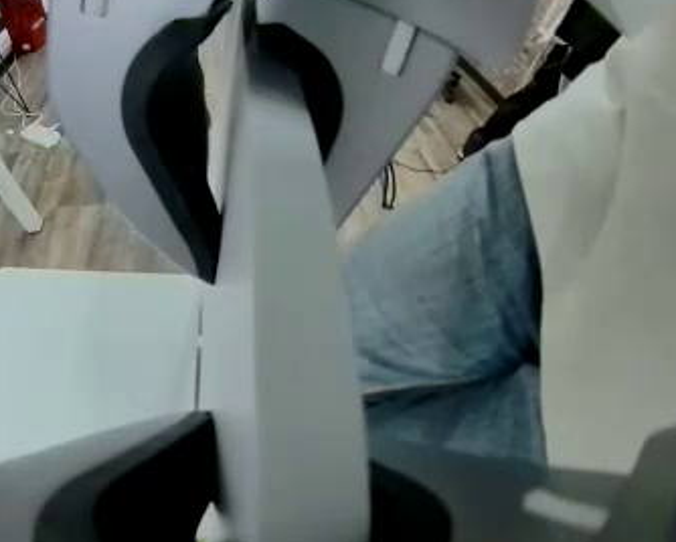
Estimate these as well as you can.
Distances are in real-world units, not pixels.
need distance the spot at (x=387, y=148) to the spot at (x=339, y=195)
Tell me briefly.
About 0.019 m.
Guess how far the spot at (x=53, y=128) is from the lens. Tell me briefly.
About 0.858 m.
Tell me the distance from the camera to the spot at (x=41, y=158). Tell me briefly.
Depth: 0.795 m.
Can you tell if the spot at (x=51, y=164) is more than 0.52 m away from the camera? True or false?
True.
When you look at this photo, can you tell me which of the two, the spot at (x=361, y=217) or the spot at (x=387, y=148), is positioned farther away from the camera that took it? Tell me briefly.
the spot at (x=361, y=217)
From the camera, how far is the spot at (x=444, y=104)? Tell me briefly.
Somewhere near 1.929 m.
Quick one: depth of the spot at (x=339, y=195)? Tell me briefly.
Close to 0.089 m.
